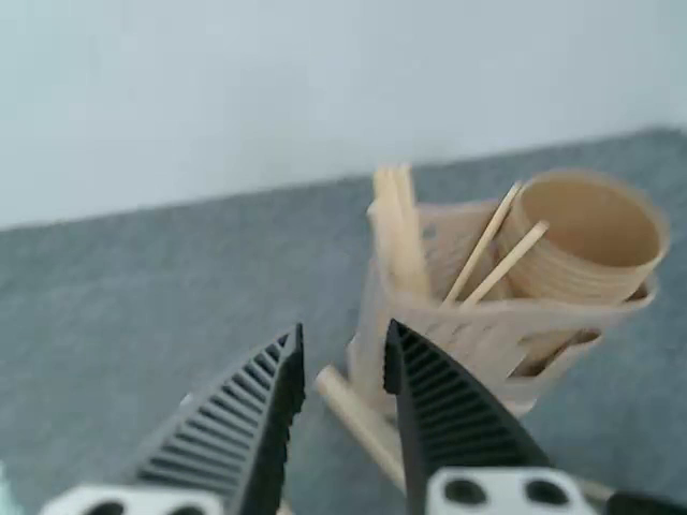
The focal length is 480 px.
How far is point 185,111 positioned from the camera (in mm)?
418

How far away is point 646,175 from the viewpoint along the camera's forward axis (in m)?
0.607

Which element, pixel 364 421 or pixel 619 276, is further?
pixel 364 421

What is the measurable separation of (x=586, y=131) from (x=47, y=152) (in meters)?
0.605

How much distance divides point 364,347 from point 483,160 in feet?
1.215

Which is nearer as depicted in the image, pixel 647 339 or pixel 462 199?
pixel 647 339

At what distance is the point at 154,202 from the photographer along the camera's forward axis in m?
0.481

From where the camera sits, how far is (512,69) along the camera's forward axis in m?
0.506

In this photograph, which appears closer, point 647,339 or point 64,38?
point 64,38

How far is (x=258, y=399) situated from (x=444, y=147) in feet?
1.661

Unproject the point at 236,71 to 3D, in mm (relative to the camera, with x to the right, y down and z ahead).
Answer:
(-88, -157, 407)

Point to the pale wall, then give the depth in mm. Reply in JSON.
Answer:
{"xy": [323, 87], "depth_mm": 446}

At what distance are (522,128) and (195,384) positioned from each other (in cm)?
46.1

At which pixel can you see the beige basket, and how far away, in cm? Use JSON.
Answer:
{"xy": [472, 323], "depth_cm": 25.9}

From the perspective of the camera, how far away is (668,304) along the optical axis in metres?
0.471

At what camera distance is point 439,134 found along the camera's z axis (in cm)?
54.1

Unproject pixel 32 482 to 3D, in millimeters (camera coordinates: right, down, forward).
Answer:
(-203, 146, 316)

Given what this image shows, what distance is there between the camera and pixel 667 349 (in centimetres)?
43.6

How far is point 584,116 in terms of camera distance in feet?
1.976
